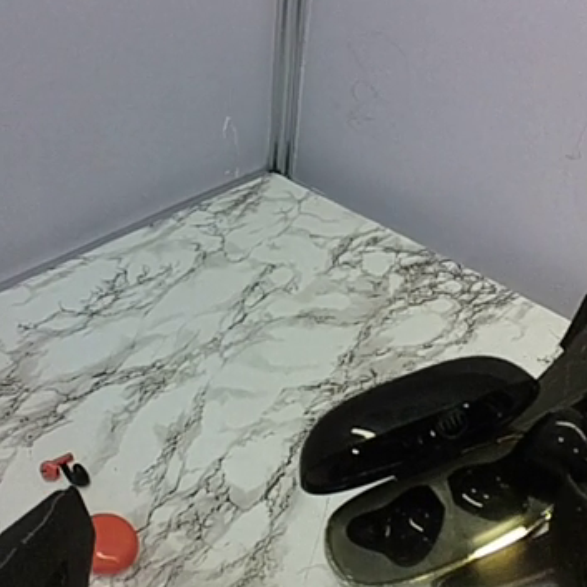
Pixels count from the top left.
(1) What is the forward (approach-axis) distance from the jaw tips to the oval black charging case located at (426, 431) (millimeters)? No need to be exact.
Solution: 21
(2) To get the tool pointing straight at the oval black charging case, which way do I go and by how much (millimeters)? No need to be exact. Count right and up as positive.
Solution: +22, +4
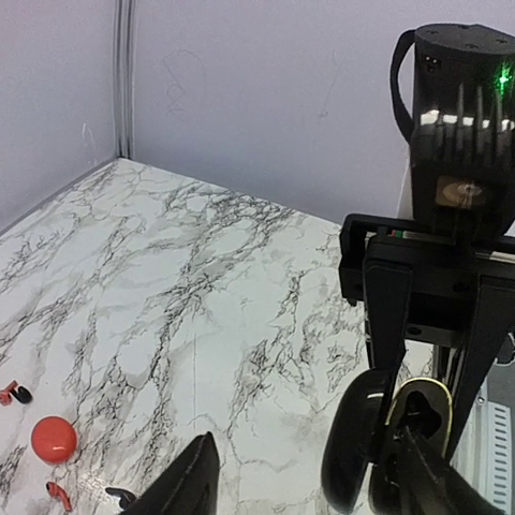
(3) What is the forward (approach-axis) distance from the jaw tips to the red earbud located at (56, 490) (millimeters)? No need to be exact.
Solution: 63
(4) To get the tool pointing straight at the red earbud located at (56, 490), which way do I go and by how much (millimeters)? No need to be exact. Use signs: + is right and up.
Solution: -229, -199
